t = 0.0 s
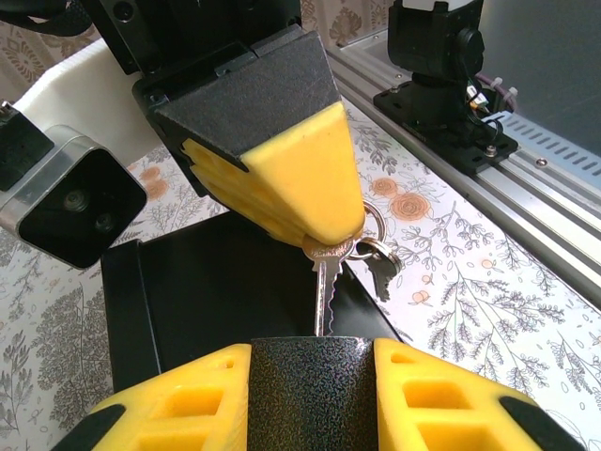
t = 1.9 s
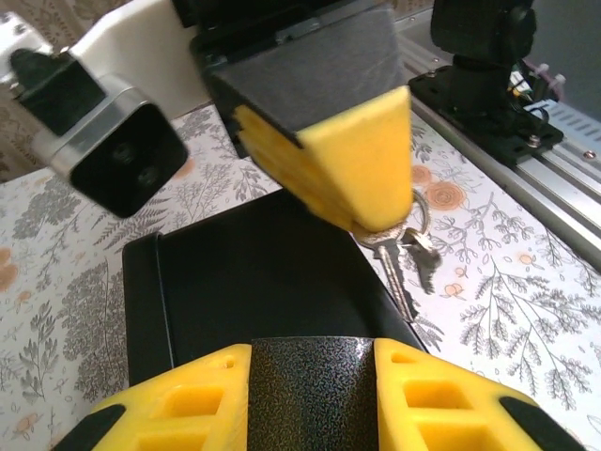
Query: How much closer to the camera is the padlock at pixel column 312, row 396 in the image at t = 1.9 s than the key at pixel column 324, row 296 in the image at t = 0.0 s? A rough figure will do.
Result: 3 centimetres.
